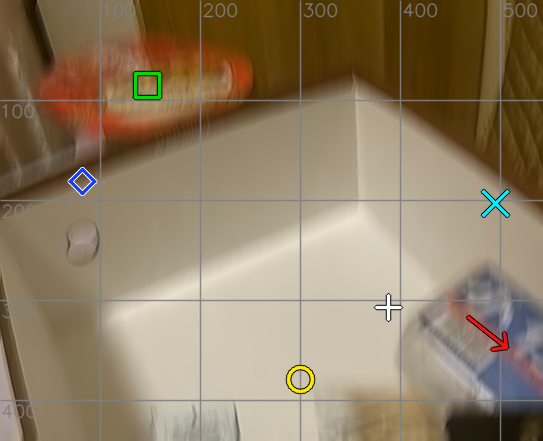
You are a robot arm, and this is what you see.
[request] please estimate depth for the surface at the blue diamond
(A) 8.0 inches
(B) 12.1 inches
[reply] (B) 12.1 inches
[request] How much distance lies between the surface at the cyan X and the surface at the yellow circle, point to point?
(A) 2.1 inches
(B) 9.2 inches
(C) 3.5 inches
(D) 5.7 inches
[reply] (D) 5.7 inches
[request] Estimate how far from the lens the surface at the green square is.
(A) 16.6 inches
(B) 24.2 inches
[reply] (A) 16.6 inches
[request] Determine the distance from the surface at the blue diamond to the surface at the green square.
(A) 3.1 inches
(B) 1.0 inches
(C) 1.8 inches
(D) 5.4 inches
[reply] (D) 5.4 inches
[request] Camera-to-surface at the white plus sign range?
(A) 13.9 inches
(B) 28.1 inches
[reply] (A) 13.9 inches
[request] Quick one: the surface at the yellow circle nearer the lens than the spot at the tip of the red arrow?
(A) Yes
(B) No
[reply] (B) No
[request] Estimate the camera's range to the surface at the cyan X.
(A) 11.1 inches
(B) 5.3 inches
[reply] (A) 11.1 inches
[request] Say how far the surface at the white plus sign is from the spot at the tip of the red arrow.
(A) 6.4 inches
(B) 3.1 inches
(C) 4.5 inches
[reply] (A) 6.4 inches
